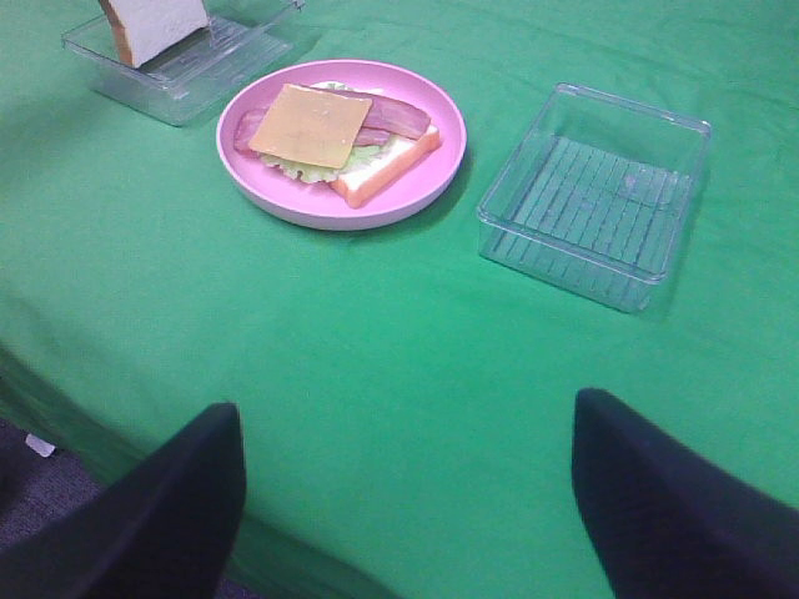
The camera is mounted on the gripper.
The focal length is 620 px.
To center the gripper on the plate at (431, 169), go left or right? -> Right, I think.
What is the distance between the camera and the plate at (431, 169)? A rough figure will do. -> 20 in or so.
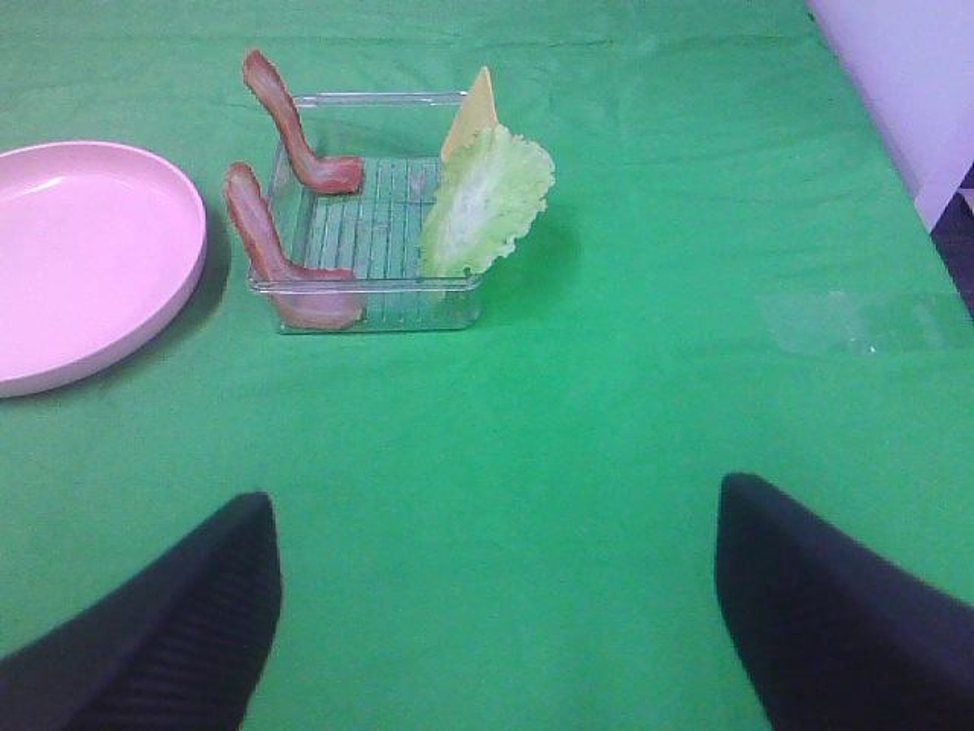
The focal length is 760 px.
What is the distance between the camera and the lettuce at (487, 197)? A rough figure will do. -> 18 in or so.
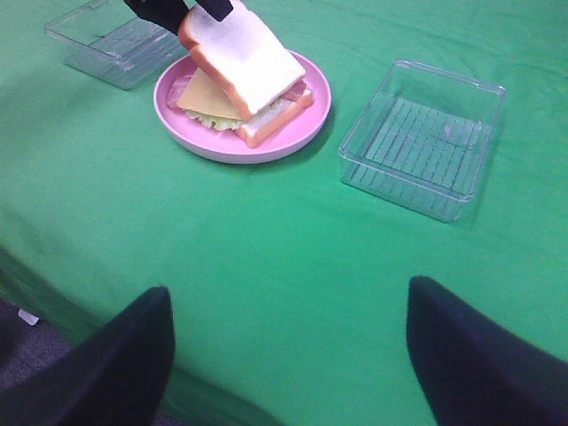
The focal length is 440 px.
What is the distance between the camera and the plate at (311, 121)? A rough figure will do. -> 20 in or so.
